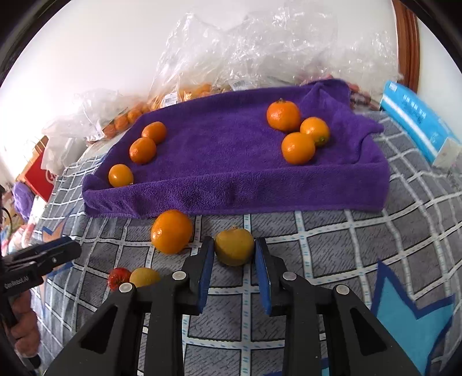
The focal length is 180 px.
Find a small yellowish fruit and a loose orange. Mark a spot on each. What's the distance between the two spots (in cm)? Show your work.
Small yellowish fruit: pixel (234, 246), depth ≈ 10.7 cm
Loose orange: pixel (171, 230), depth ≈ 12.6 cm
Offset in the image plane ≈ 4.7 cm
Depth offset = 12.6 − 10.7 = 1.9 cm
Total distance = √(offset in the image plane² + depth offset²) = √(4.7² + 1.9²) = 5.1 cm
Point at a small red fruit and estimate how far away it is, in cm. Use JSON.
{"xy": [119, 278], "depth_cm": 10.9}
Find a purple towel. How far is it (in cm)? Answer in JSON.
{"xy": [231, 162], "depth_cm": 19.0}
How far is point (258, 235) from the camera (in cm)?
13.6
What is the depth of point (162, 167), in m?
0.211
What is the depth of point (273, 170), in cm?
12.3
